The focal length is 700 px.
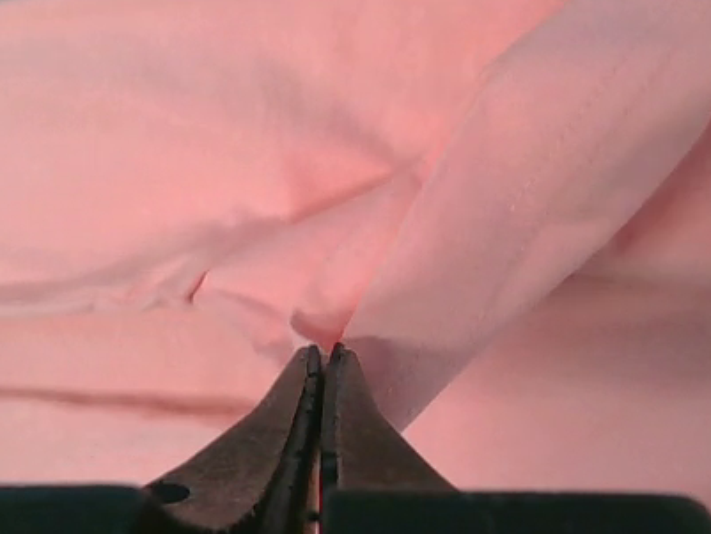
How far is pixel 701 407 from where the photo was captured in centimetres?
19.3

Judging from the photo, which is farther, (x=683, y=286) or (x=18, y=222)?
(x=18, y=222)

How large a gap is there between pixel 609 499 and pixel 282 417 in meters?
0.08

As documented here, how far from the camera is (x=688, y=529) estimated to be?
33 mm

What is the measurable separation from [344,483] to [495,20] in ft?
0.50

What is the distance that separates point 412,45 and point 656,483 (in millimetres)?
145

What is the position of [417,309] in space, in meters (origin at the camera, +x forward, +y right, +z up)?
(0.181, 0.016, -0.011)

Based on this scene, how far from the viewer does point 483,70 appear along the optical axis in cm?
19.5

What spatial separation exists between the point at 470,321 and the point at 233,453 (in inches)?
3.98

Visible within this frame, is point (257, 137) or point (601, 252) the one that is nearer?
point (601, 252)

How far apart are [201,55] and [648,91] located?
0.13 m

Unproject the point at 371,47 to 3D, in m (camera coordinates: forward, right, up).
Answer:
(0.204, 0.005, 0.064)

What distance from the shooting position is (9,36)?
0.790 ft

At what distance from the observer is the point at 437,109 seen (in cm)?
20.2

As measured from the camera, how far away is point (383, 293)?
0.18 meters

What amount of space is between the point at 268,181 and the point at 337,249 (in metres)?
0.03

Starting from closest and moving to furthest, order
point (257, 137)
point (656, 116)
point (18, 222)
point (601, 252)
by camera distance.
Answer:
point (656, 116)
point (601, 252)
point (257, 137)
point (18, 222)

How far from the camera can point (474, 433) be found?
21.4 centimetres

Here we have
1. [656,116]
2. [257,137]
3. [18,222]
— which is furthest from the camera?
[18,222]

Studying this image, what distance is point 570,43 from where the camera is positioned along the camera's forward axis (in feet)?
0.58

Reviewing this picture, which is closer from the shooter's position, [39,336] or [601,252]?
[601,252]

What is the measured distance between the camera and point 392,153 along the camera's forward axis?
0.681 ft

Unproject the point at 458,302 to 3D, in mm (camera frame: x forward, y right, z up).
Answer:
(180, 26, -9)
